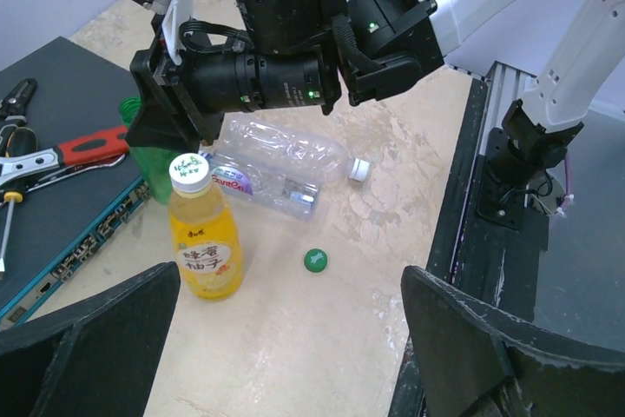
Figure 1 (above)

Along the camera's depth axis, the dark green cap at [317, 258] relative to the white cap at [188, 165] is farther.
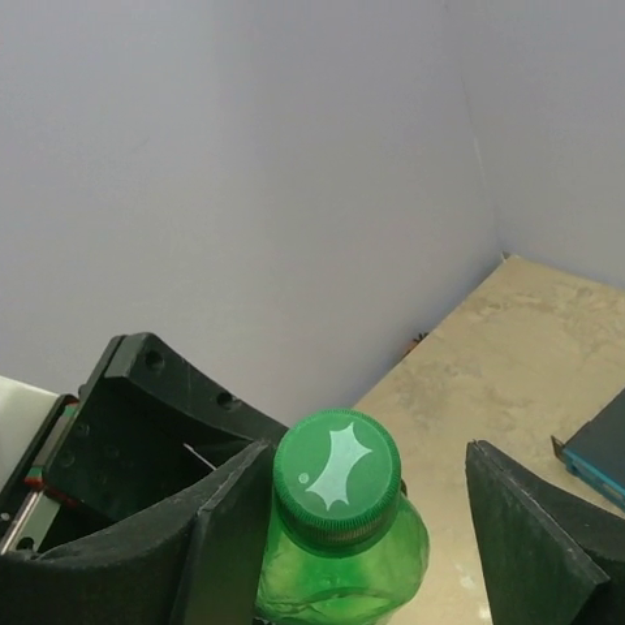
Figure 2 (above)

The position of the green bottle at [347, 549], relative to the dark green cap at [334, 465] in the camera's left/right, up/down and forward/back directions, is 0 cm to the right, 2 cm down and 1 cm forward.
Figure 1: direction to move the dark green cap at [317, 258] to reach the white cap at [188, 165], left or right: left
